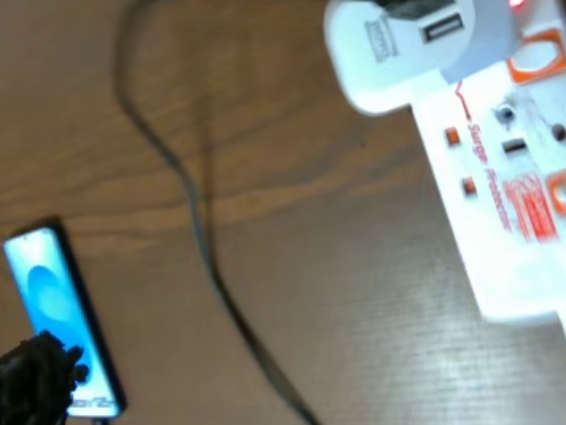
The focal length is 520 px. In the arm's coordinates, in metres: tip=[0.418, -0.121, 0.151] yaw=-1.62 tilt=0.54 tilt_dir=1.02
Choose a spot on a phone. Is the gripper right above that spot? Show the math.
Phone: at (46, 276)
Where the gripper would land: (464, 204)
Error right in the picture ≈ -0.315 m
Error up in the picture ≈ -0.099 m
Picture right, in the arm's axes = (cos(yaw), sin(yaw)) = (cos(-1.62), sin(-1.62)) = (-0.049, -0.999)
Picture up, in the arm's axes = (-sin(yaw), cos(yaw)) = (0.999, -0.049)
Move = error right × picture right + error up × picture up = -0.315 × (-0.049, -0.999) + (-0.099) × (0.999, -0.049) = (-0.083, 0.320) m
Goal = tip + move = (0.418, -0.121) + (-0.083, 0.320) = (0.335, 0.199) m
Length of the move = √((-0.083)² + 0.320²) = 0.331 m
Lined up (within 0.02 m)? 0.331 ≥ 0.02, so no
